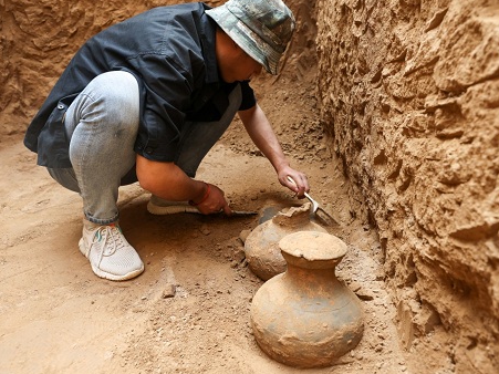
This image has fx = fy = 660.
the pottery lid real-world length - 0.5 feet
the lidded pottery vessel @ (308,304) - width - 0.8 feet
